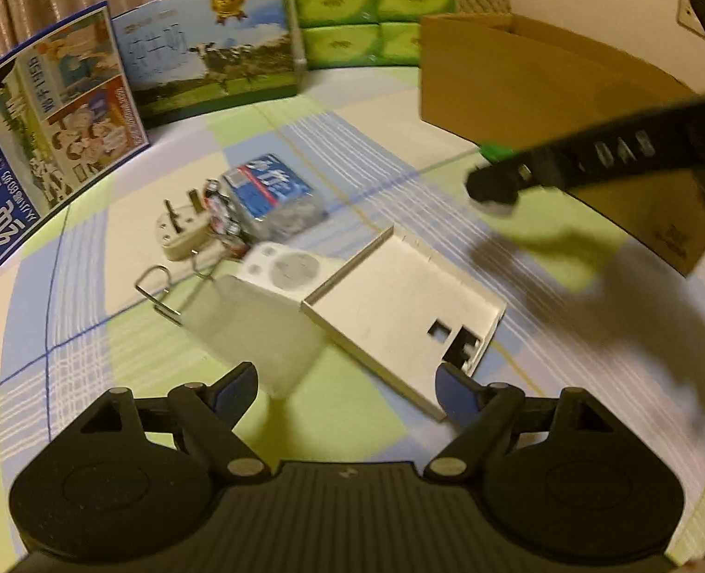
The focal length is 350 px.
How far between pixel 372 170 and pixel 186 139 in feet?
0.870

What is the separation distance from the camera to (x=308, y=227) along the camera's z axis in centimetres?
25.8

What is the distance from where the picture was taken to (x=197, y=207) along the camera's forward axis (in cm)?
24.6

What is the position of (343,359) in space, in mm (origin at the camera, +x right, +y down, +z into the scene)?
(-5, 41, 190)

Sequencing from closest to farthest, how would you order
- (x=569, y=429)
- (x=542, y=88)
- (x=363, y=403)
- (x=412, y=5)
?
(x=569, y=429)
(x=363, y=403)
(x=542, y=88)
(x=412, y=5)

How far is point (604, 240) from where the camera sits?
232 mm

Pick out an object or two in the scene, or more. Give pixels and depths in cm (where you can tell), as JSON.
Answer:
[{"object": "blue card box", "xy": [273, 196], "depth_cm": 23.9}, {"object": "flat white tray", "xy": [403, 310], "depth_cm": 18.8}, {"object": "white plug", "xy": [180, 229], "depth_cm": 23.9}, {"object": "clear sleeve", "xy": [256, 326]}, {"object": "toy car", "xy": [219, 213], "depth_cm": 23.1}]

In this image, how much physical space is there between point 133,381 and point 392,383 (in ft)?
0.533

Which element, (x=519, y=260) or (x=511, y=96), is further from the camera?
(x=511, y=96)

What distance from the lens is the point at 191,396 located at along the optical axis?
8.9cm

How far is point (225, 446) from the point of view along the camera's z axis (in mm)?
66

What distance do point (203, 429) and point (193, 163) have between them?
0.351m

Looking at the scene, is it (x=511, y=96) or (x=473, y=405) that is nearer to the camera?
(x=473, y=405)

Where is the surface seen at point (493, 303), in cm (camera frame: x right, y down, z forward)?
(8.4, 1.0, 19.5)

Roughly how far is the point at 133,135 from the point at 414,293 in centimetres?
41.8

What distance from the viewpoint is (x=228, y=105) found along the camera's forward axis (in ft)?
1.418

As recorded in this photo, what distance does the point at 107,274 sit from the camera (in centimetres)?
24.6

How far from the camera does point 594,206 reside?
0.253m
